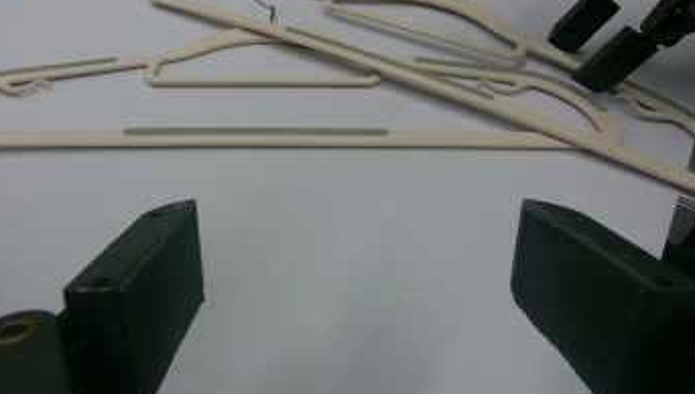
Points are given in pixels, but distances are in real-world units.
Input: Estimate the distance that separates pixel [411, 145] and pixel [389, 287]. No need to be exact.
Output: Looks like 9 cm.
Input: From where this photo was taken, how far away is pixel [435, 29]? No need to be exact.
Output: Pixel [435, 29] sits about 34 cm away.
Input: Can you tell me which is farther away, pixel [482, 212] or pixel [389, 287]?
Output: Pixel [482, 212] is further.
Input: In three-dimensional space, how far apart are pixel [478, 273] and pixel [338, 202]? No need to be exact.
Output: Best guess: 7 cm.
